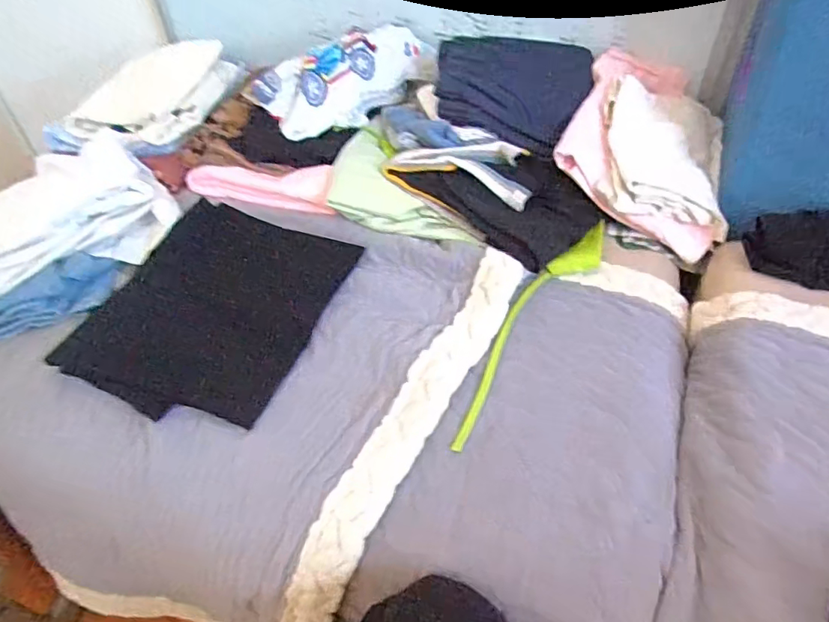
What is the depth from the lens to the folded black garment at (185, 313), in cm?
56.6
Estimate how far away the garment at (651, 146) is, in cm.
68.3
